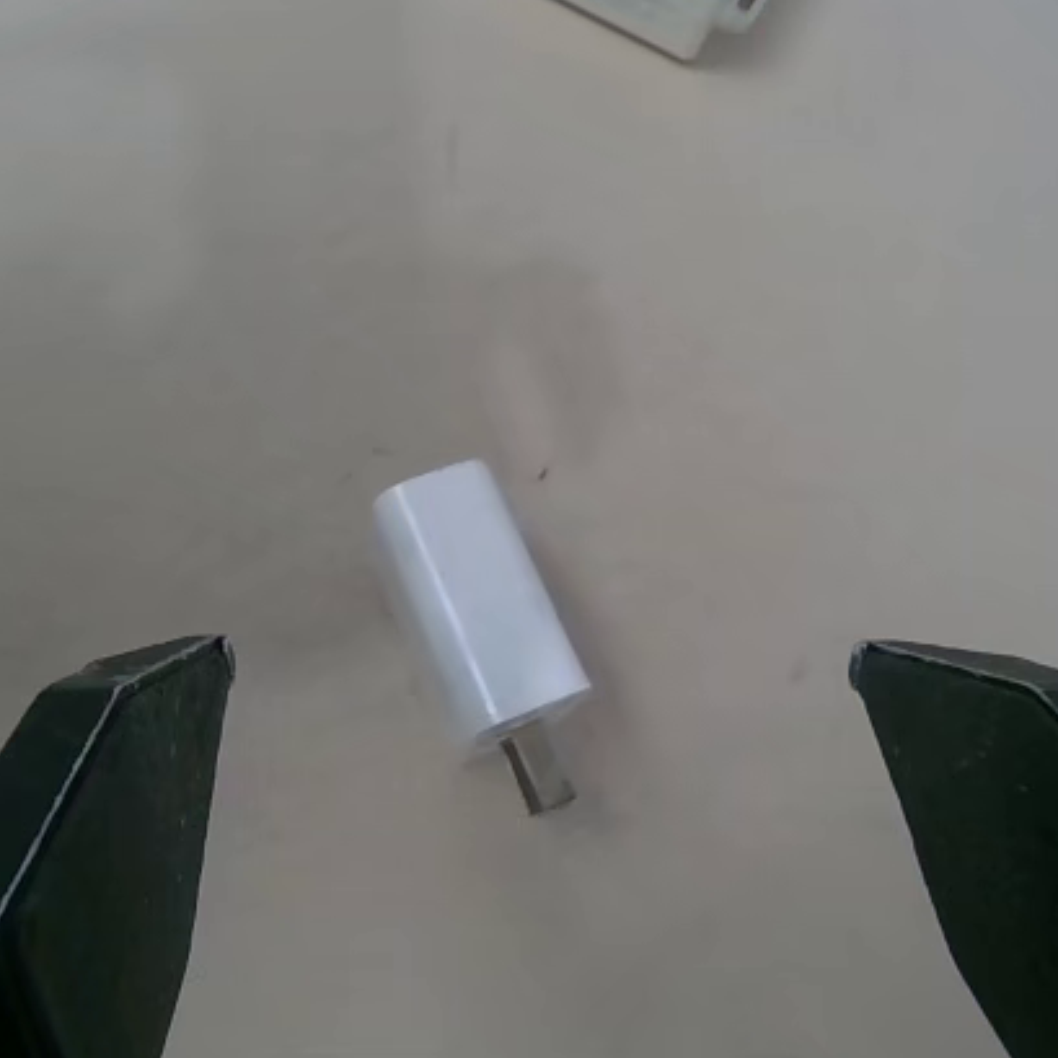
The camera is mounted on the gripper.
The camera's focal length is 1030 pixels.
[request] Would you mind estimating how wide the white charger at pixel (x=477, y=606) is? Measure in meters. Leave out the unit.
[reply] 0.022
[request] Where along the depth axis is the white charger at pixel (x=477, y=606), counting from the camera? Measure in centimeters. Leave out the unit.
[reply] 16.7
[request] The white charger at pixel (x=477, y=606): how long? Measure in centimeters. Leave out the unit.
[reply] 6.3
